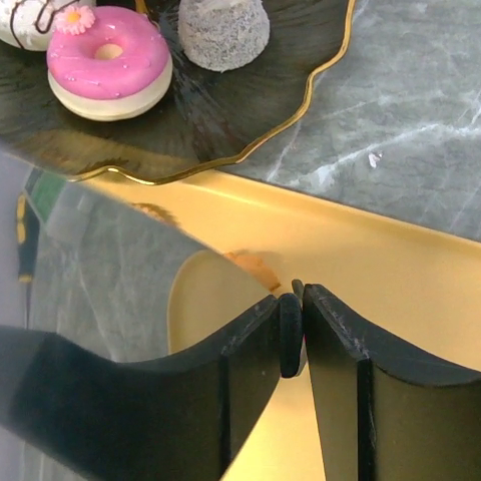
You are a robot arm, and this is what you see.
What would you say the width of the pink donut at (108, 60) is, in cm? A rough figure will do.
I'd put it at 6 centimetres.
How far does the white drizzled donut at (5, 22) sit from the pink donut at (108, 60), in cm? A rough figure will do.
Straight line: 7 centimetres.
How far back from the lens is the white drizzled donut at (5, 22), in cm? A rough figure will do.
I'd estimate 24 centimetres.
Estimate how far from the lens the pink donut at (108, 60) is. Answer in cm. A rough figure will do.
The depth is 23 centimetres.
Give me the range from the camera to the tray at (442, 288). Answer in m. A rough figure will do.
I'd say 0.23 metres.
